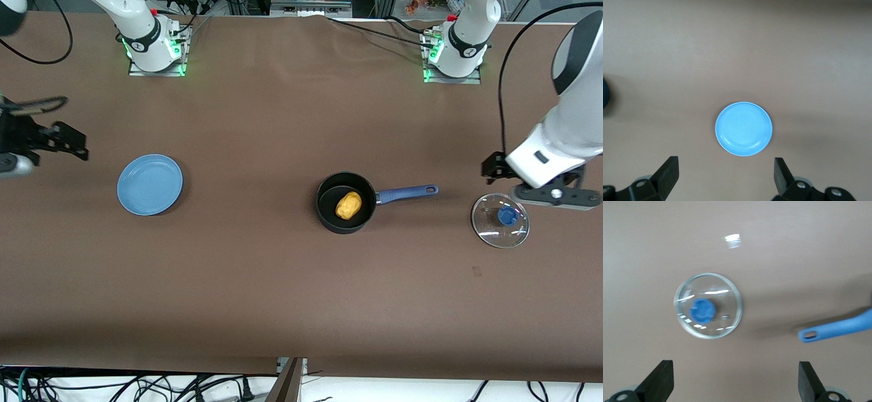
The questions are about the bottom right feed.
In this wrist-cam shot, is the lid located at 709,306 on the left or the right side of the fingers?
A. left B. right
=> A
Along the gripper's axis, how far is the lid located at 709,306 ahead of the jaws?
A. 1064 mm B. 482 mm C. 325 mm D. 716 mm
=> C
